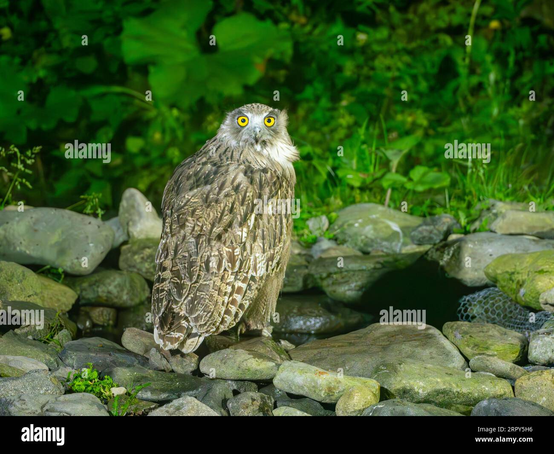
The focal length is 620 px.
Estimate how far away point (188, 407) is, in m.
2.898
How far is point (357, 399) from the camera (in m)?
2.996
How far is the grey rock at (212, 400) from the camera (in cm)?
317.6
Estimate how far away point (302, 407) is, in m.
3.156
